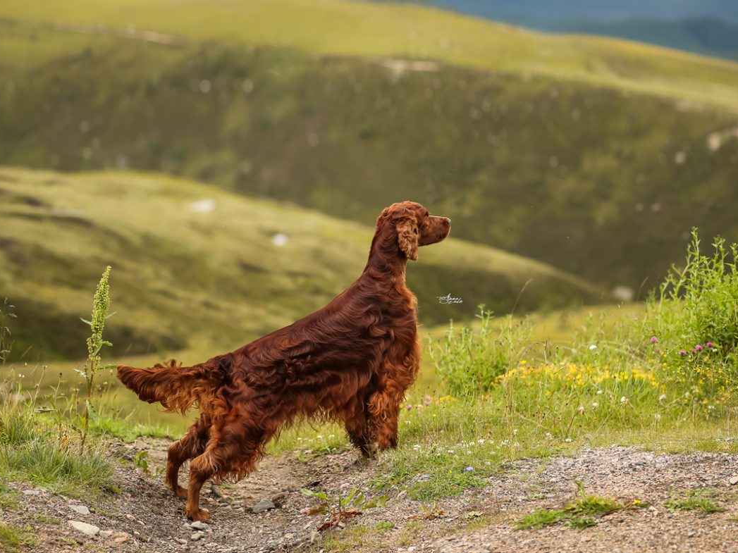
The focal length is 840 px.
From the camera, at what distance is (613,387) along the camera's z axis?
8491mm

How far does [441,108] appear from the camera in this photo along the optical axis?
3004 inches

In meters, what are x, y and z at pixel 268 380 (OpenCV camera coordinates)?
(-0.83, 0.86, 6.95)

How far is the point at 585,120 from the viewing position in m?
72.7

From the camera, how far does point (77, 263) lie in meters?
40.5

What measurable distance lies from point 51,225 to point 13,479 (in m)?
41.2

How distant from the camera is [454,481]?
6612 millimetres

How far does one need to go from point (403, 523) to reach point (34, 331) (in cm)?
2941

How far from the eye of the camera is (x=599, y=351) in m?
9.84

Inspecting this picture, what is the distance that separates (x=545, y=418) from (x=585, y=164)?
65271 mm

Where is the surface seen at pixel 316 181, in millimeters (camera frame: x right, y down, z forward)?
(-4820, -8791, 77711)

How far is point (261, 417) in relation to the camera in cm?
689

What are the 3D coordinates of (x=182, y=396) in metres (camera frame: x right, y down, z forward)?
(-1.55, 1.00, 6.97)

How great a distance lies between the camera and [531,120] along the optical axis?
73503mm

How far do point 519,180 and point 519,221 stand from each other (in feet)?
13.4

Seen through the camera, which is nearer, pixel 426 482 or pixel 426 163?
pixel 426 482

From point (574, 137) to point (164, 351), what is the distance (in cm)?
4853

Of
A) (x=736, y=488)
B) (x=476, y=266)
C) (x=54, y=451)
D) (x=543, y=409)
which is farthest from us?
(x=476, y=266)

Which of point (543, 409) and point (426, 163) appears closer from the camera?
point (543, 409)

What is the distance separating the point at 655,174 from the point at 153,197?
39642 millimetres

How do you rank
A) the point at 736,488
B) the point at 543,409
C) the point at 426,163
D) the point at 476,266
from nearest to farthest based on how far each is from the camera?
1. the point at 736,488
2. the point at 543,409
3. the point at 476,266
4. the point at 426,163

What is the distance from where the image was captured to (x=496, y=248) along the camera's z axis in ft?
214

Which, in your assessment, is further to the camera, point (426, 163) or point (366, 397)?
point (426, 163)
